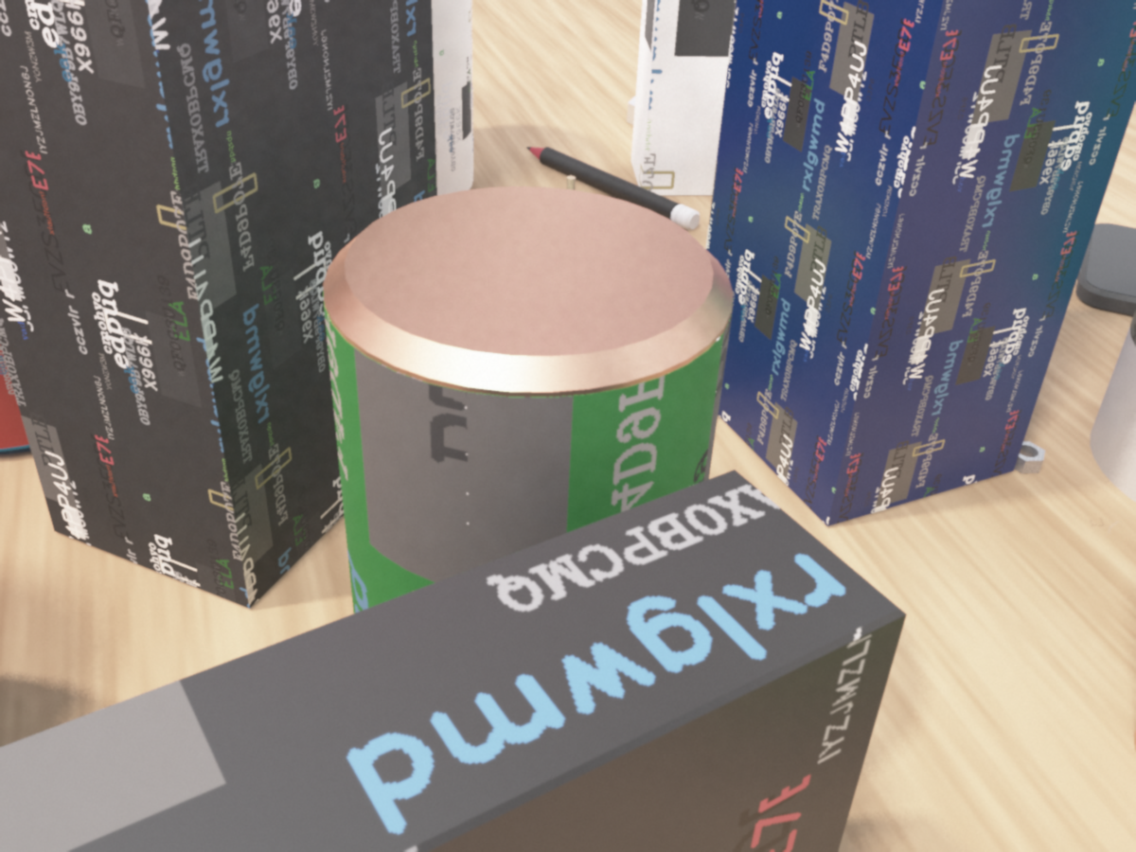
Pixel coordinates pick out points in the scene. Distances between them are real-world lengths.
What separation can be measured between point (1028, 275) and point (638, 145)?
24.4 cm

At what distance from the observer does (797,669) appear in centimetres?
14.7

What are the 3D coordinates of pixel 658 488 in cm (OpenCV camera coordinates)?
(1.6, 1.1, 20.0)

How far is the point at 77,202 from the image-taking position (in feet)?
0.767

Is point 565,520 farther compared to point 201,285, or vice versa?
point 201,285

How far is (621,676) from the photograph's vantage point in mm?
144

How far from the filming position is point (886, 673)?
0.162 m

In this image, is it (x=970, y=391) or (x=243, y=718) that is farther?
(x=970, y=391)

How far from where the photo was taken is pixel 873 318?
0.919 ft

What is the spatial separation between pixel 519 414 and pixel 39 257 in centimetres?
13.2

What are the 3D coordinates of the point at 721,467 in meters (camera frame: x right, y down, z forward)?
(0.046, 0.012, 0.341)

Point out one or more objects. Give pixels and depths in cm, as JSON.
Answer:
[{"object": "nut", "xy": [1029, 458], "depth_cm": 34.1}]

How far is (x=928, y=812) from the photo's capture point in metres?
0.243

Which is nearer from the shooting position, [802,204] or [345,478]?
[345,478]

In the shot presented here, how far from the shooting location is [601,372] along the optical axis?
0.180 meters

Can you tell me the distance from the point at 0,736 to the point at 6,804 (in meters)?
0.142

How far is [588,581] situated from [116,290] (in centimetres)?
14.0

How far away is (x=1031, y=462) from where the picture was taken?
0.341 metres
